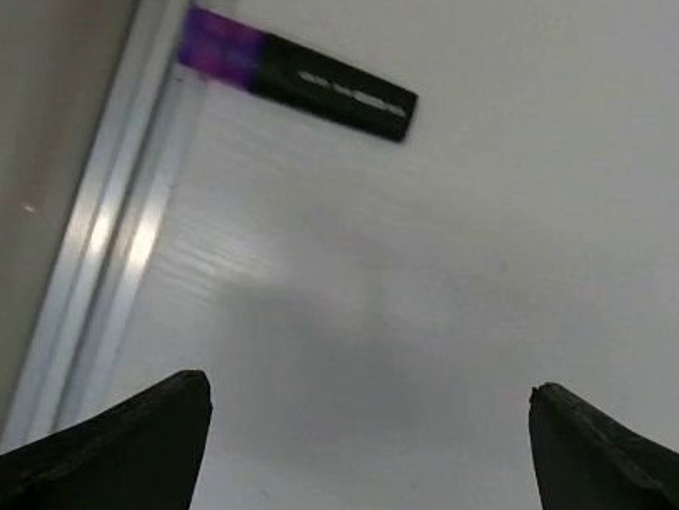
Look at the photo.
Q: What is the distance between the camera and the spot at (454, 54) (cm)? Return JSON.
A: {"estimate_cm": 31}
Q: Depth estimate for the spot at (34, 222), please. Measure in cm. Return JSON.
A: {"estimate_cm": 30}
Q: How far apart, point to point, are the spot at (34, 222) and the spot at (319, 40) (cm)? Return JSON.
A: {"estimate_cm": 15}
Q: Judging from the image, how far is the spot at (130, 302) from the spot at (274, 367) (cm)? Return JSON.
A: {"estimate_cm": 7}
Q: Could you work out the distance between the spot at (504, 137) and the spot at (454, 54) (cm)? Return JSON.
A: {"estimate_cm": 5}
